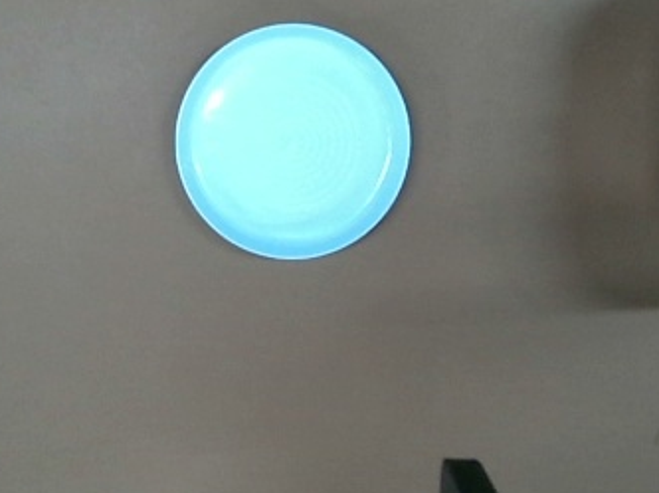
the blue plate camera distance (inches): 24.3
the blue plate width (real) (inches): 7.3
